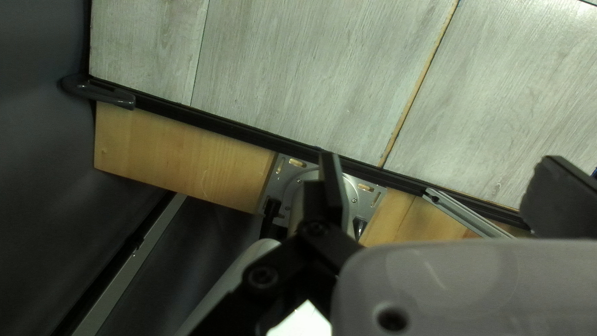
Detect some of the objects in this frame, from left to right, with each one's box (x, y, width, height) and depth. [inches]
1. silver metal bar: [71, 193, 116, 143], 22.4 in
2. black metal rail: [89, 77, 440, 153], 20.1 in
3. light wooden board: [90, 0, 118, 105], 19.0 in
4. light wooden board: [95, 102, 180, 111], 21.6 in
5. light wooden board: [191, 0, 266, 164], 19.0 in
6. light wooden board: [359, 189, 175, 58], 22.3 in
7. light wooden board: [385, 0, 212, 208], 18.6 in
8. silver metal bar: [423, 188, 93, 51], 18.7 in

